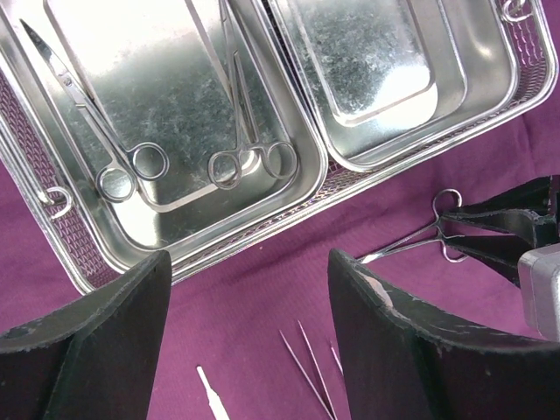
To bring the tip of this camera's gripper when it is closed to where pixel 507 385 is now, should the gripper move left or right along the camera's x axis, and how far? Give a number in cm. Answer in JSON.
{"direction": "right", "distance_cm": 4.2}

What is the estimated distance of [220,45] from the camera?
0.276 metres

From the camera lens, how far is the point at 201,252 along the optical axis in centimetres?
23.6

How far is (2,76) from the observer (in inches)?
7.92

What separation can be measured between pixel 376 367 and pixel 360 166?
18.7cm

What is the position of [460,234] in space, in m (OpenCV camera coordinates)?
(0.153, 0.020, 0.332)

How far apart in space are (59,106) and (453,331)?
10.86 inches

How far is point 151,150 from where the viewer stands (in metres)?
0.269

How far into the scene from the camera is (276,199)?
0.289 metres

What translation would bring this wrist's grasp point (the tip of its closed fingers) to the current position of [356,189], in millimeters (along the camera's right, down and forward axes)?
(62, -32, 100)

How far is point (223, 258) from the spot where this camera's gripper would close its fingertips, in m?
0.086

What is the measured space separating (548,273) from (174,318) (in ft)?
0.780

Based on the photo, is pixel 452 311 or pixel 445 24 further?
pixel 452 311

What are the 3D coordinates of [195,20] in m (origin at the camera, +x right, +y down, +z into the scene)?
(-0.062, -0.138, 0.270)

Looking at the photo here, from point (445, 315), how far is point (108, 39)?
273 mm

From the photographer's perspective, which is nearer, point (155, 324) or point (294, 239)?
point (155, 324)

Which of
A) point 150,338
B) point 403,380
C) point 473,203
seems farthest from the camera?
point 473,203

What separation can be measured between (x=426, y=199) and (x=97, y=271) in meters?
0.265

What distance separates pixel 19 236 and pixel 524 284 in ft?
1.025

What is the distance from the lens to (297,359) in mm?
317

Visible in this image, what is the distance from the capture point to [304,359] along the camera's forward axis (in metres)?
0.319

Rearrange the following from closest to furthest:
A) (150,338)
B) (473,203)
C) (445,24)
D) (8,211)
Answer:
(150,338) < (8,211) < (445,24) < (473,203)

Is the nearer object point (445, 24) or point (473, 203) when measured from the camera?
point (445, 24)

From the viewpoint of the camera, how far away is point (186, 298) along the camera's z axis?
0.952 ft

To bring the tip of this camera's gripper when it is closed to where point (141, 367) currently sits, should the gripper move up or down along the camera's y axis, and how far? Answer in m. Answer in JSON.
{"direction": "down", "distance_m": 0.026}

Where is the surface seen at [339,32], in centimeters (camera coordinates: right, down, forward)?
(4.6, -13.8, 29.7)

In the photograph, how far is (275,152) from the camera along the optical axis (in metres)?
0.292
